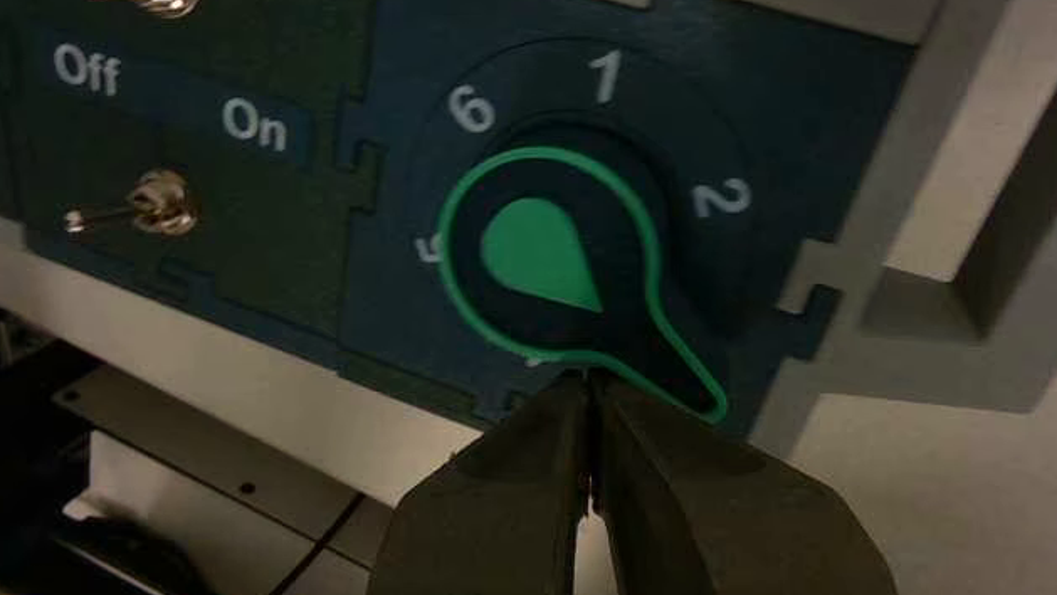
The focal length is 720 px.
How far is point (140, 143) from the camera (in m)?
0.172
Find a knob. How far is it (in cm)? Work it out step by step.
Position in the image: (545, 259)
Edge pixels: (478, 334), (666, 259)
Apparent size = sqrt((666 - 478)^2 + (334 - 259)^2) = 202 px
True size: about 3.9 cm
Depth = focal length * true size / apparent size = 720 * 3.9 / 202 = 13.9 cm
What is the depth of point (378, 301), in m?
0.169
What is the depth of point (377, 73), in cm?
14.7
